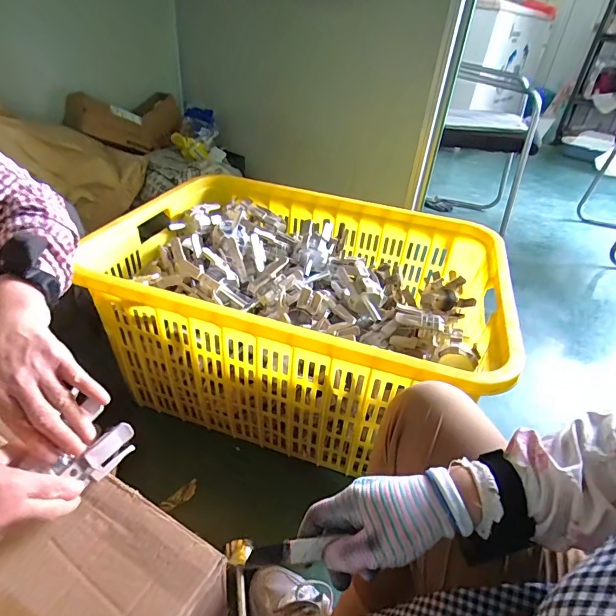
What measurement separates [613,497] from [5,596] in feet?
1.767

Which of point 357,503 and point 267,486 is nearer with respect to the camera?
point 357,503

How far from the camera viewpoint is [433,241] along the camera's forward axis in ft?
3.320

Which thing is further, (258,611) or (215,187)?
(215,187)

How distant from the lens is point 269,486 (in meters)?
0.847

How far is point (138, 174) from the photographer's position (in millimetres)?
1433

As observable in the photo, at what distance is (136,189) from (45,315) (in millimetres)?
1093

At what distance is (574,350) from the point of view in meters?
1.265

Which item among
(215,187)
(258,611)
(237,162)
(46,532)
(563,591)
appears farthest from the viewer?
(237,162)

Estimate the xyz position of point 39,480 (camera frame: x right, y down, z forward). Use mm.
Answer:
(-248, 159, 374)

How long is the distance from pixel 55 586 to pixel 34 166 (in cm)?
123.6

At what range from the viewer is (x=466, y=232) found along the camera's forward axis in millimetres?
986

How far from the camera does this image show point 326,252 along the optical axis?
0.957 meters

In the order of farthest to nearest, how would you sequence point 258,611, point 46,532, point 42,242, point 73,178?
point 73,178 > point 258,611 > point 42,242 > point 46,532

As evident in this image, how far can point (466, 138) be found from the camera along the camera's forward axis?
5.366 ft

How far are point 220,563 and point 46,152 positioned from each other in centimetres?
130.5

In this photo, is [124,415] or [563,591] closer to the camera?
[563,591]

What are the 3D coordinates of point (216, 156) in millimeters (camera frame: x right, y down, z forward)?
(-377, -626, 1681)

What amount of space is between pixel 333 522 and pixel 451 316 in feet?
1.929

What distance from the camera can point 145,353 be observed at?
80.3 cm

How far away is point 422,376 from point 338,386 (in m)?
0.162

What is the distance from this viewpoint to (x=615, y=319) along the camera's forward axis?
1357 mm

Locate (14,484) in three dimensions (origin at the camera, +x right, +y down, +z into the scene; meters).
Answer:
(-0.257, 0.155, 0.356)
